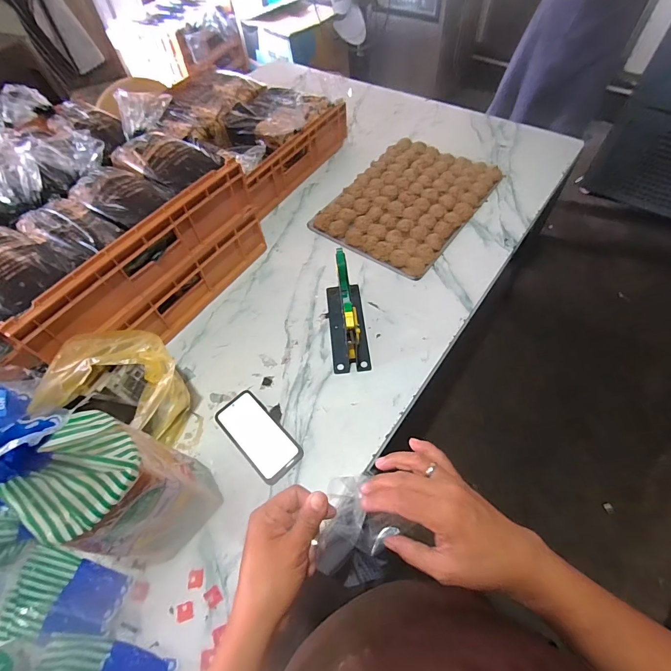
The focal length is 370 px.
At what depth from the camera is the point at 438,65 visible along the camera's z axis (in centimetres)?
211.7

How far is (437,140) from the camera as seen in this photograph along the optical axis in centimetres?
119.3

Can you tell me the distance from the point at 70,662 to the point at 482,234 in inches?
41.70

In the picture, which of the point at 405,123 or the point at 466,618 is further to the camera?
the point at 405,123

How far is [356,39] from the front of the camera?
182.2 cm

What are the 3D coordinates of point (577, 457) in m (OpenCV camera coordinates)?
(0.936, 0.470, 1.417)

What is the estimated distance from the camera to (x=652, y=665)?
0.876ft

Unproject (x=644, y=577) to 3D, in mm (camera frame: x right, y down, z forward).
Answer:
(991, 776, 1175)

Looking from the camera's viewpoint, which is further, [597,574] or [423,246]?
[597,574]

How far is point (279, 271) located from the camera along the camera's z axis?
2.876ft

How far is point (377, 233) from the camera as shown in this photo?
0.91 m

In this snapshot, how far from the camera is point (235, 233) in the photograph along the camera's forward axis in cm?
80.7

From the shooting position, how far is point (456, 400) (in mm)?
1537

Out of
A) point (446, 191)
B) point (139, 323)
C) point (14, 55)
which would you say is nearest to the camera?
point (139, 323)

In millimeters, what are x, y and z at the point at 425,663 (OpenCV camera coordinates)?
(58, 212, 236)

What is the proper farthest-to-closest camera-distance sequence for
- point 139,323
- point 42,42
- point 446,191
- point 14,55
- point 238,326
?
point 42,42
point 14,55
point 446,191
point 238,326
point 139,323

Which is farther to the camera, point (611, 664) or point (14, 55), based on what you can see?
point (14, 55)

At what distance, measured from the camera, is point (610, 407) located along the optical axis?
1434mm

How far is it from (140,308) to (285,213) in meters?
0.46

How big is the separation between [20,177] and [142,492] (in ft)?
2.14

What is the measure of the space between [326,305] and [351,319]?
0.20 meters

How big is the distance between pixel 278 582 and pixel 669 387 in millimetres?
1711

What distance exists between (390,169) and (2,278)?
890 millimetres
